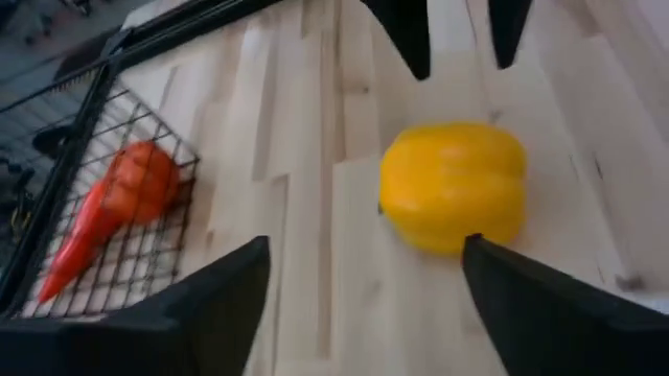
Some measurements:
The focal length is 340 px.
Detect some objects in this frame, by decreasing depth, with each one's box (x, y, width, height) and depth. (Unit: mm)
- black wire basket: [0, 66, 199, 252], 492 mm
- red chili pepper: [39, 181, 83, 122], 355 mm
- orange-red vegetable: [106, 141, 73, 84], 314 mm
- yellow bell pepper: [379, 122, 148, 133], 176 mm

